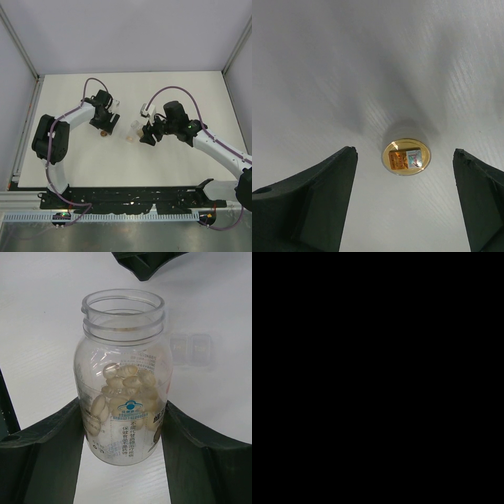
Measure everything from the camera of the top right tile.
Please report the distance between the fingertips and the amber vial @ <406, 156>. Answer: 0.4 in
